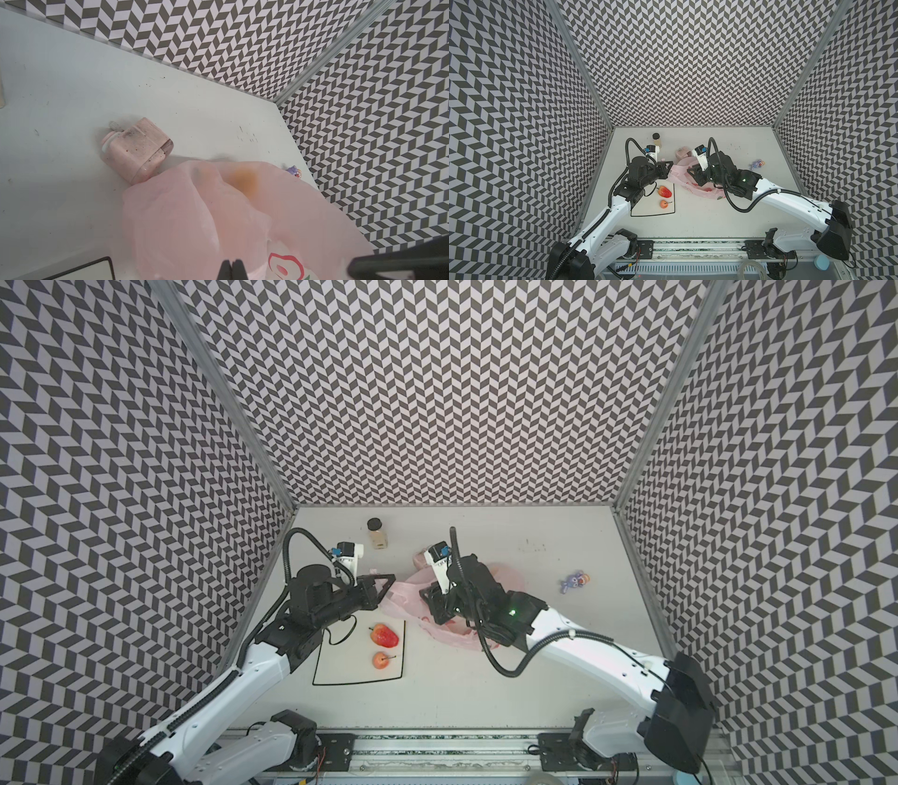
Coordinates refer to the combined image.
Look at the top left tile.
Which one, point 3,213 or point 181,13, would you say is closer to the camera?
point 3,213

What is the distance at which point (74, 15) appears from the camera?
392 millimetres

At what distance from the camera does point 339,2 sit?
59.9 centimetres

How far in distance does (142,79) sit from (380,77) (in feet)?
2.355

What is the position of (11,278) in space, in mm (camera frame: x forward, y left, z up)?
(179, 207, -125)

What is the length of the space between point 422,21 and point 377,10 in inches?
4.86

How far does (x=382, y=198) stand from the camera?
2.032 ft

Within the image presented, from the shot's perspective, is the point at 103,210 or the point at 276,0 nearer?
the point at 103,210

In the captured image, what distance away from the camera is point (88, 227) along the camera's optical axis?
0.236m

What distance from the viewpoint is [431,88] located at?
560 millimetres

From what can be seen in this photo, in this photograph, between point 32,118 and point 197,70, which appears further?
point 197,70

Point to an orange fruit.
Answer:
(244,180)

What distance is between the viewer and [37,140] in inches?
10.10

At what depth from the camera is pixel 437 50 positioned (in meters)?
0.559

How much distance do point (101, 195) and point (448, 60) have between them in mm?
870

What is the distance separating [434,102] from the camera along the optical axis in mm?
553

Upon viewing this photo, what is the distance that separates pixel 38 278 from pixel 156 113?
287 millimetres

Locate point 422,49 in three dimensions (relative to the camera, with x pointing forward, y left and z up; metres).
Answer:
(0.581, -0.571, 0.246)

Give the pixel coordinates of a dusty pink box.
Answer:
[134, 149]
